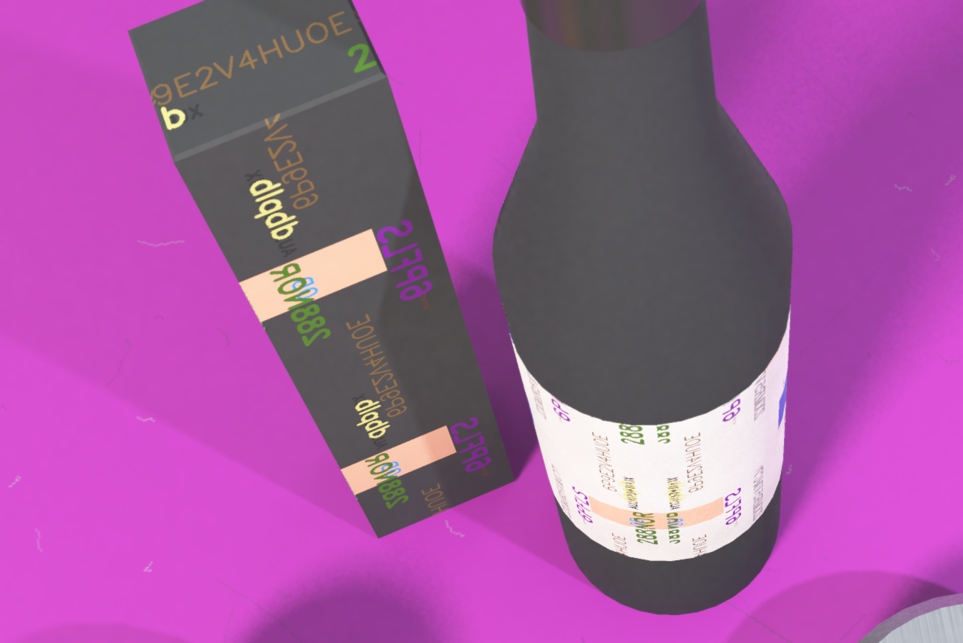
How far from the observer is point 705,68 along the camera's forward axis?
0.25m

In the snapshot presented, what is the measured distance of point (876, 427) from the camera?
42.7 centimetres

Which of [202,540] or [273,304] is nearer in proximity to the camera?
[273,304]

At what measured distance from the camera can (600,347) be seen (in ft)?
0.95

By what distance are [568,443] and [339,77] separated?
100 millimetres

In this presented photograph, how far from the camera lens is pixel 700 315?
28.4 cm

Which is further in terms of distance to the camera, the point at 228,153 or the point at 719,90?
the point at 719,90

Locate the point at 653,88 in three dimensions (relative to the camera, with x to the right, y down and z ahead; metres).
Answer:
(0.027, -0.037, 0.243)

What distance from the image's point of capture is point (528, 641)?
16.17 inches

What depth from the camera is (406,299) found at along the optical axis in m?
0.34

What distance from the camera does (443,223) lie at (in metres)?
0.48

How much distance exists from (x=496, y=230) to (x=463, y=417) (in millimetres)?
95

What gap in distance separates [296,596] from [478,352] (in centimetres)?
9.0

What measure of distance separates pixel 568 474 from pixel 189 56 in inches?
5.14

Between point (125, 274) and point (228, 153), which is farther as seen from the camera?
point (125, 274)

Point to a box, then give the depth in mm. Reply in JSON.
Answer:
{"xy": [329, 240], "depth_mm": 313}

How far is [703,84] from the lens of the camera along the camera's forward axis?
0.25m

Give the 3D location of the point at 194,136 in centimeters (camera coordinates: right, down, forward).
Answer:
(-5.2, -3.4, 27.8)
